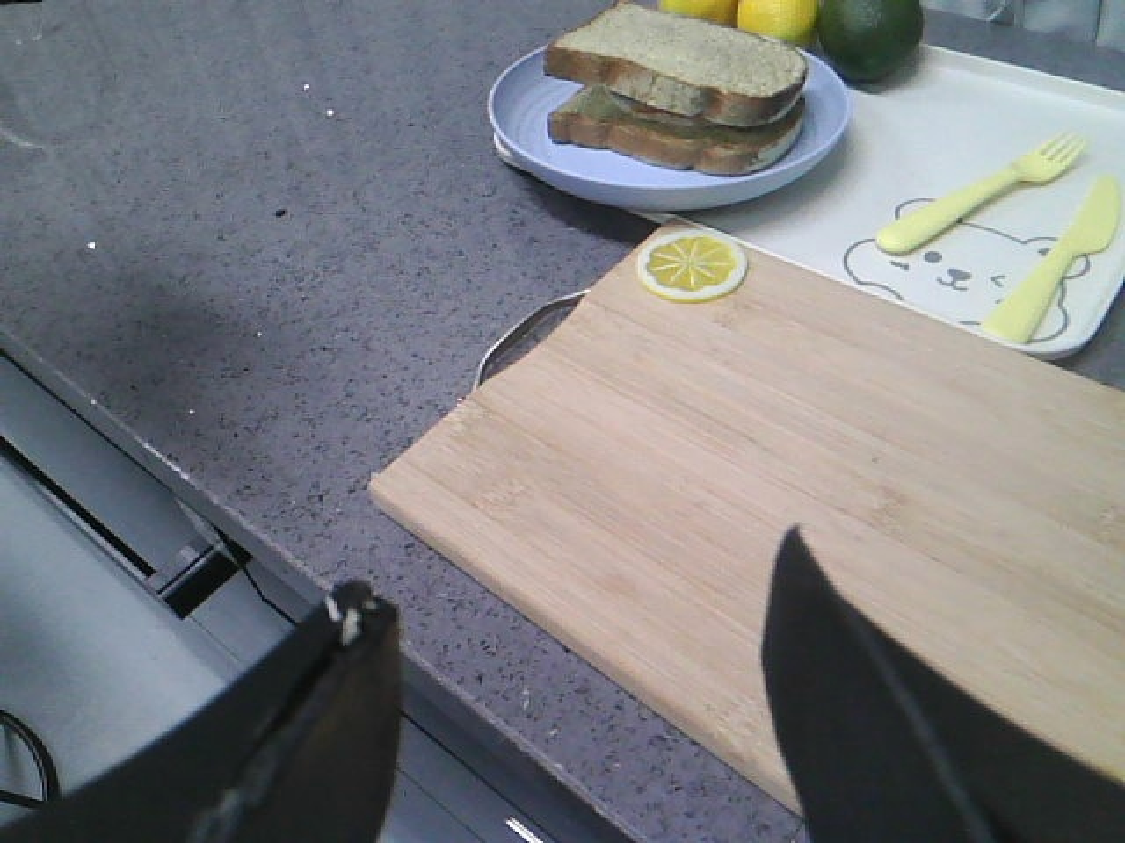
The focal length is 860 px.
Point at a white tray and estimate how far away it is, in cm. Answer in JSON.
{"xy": [951, 122], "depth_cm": 56.6}
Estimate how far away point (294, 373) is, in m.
0.453
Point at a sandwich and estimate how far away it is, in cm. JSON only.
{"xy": [681, 92], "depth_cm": 49.2}
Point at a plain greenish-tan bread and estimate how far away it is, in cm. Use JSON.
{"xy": [709, 71], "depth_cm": 50.4}
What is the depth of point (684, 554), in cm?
34.7
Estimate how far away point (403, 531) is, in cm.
37.9
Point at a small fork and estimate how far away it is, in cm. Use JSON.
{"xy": [1037, 167], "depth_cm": 51.7}
